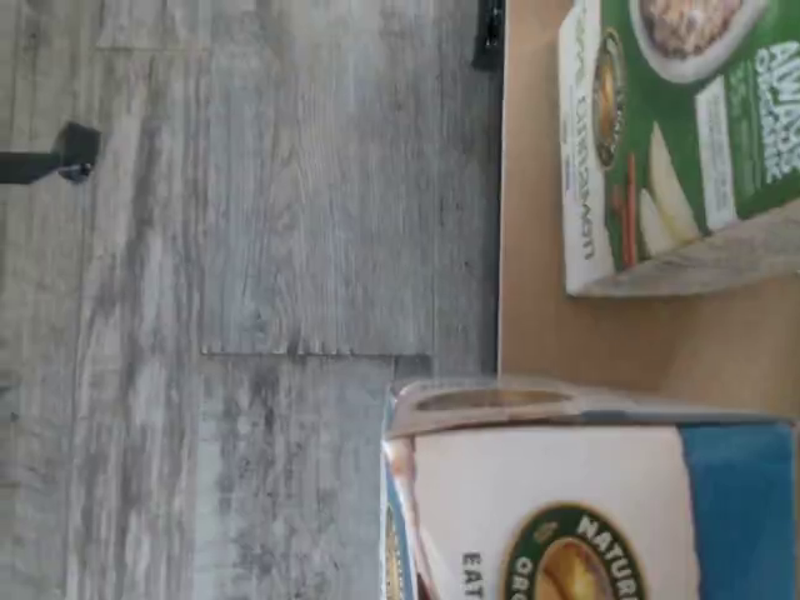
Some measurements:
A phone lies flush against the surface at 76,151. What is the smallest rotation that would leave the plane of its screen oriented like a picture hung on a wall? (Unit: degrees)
88
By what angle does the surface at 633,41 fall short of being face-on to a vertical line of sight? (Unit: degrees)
88
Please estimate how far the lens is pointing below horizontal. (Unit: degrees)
84
